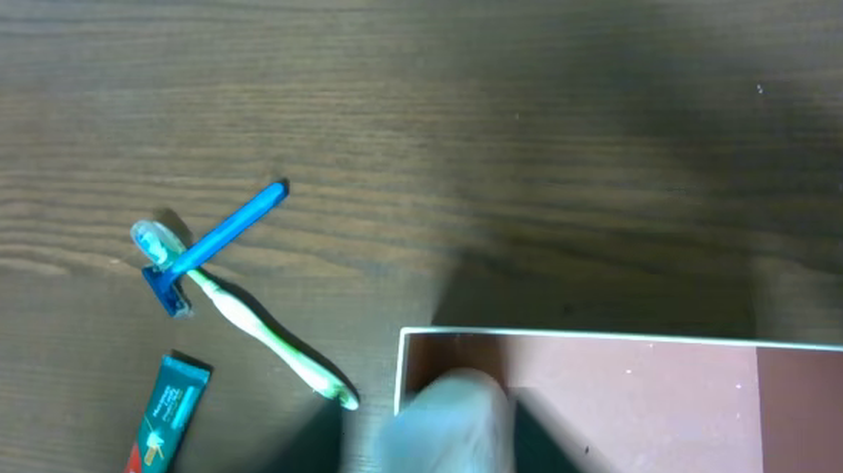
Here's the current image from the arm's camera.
1. If I wanted my jaws lined up with the tube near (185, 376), how far would I slide sideways, in centimetres?
Left 15.7 cm
2. Is the fingertip distance to the blue plastic razor shorter than 20 cm?
No
3. Approach-axis distance from fingertips to the tube, please. (in centimetres)
16.9 cm
